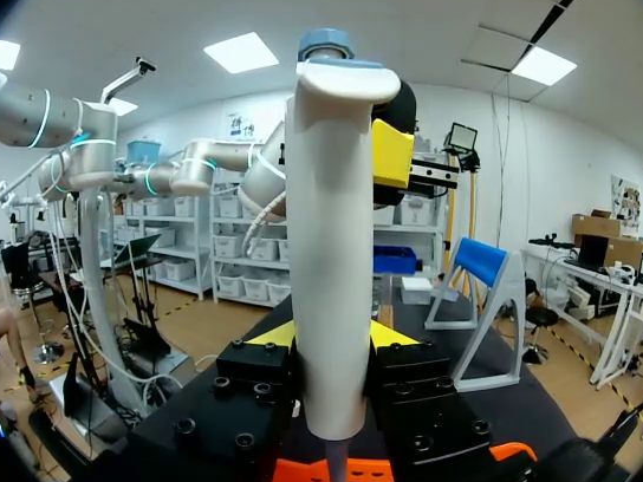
Q: Please tell me the depth of the point at (240, 76) as seen from the camera. [meters] A rough figure will do. Digits only.
A: 2.4
Q: At what distance from the camera does the point at (417, 242) appear? [meters] A rough figure will do. Digits only.
A: 2.6
Q: Give me the range from the camera to the point at (521, 97). [meters] A rough figure will do. Digits only.
A: 2.0
Q: Is it the point at (351, 30) or the point at (540, 194) that's farther from the camera?
A: point at (540, 194)
Q: Can you measure the point at (240, 76) to the point at (417, 242)? [meters] A rough figure will do. Digits only.
A: 2.8
Q: the depth at the point at (479, 137)? [meters] A rough figure will do. Digits only.
A: 2.3
